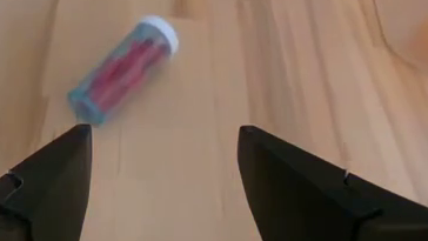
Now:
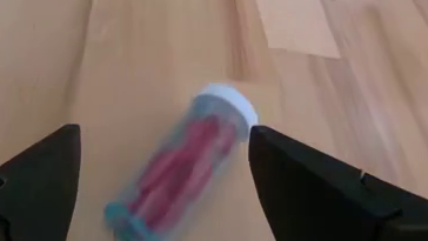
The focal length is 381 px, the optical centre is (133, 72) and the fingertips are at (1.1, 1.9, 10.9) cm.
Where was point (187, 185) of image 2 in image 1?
[124, 81]
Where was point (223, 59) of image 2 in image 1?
out of view
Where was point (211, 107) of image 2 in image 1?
[147, 32]
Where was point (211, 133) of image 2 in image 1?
[144, 49]
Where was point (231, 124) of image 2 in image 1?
[158, 44]
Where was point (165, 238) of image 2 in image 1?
[108, 114]
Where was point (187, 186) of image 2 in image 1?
[124, 82]
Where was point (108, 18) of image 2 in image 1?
out of view
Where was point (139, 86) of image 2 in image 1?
[99, 18]
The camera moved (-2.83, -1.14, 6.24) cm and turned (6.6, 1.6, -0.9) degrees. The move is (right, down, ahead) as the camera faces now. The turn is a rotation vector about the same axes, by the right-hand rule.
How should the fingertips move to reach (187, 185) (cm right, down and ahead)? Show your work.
Same point in image 1: (124, 81)
Lens distortion: small
With the camera's turn undone = (124, 81) rotated by (-6.6, -1.6, 0.9) degrees = (113, 125)
Shift in x = 113 − 187 = -74 px
Pixels from centre = 113 − 133 = -20 px
Depth = (focal length × move right − pixels from centre × move ahead) ÷ shift = (381 × (-2.83) − (-20) × 6.24) ÷ (-74) = (-1078.23 − (-124.8)) ÷ (-74) = -953.43 ÷ (-74) = 12.9 cm
Right of the camera = (x − centre x) × depth ÷ focal length = (187 − 133) × 12.9 ÷ 381 = 1.8 cm
Down from the camera = (y − centre y) × depth ÷ focal length = (185 − 72) × 12.9 ÷ 381 = 3.8 cm
Offset = (right, down, depth) − fingertips = (1.8, 3.8, 12.9) − (1.1, 1.9, 10.9) = (0.7, 1.9, 2.0) cm
Would the fingertips close on that exact spot? no
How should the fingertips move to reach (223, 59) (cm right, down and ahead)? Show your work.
Same point in image 1: out of view, so can't triangulate
Estimated depth ≈ 18.3 cm
Right of the camera = (x − centre x) × depth ÷ focal length = (223 − 133) × 18.3 ÷ 381 = 4.3 cm
Down from the camera = (y − centre y) × depth ÷ focal length = (59 − 72) × 18.3 ÷ 381 = -0.6 cm
Offset = (right, down, depth) − fingertips = (4.3, -0.6, 18.3) − (1.1, 1.9, 10.9) = (3.2, -2.5, 7.4) cm
Would the fingertips close on that exact spot? no
